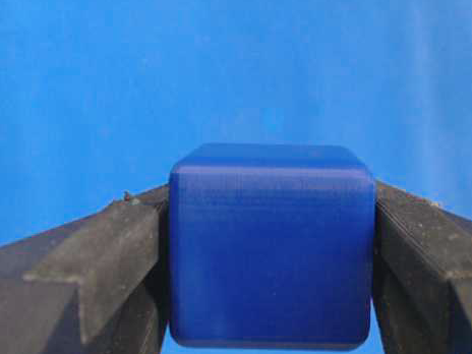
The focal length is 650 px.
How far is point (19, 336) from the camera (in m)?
0.09
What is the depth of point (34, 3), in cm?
33.4
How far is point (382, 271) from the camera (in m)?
0.14
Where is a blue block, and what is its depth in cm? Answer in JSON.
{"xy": [271, 244], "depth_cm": 13.1}
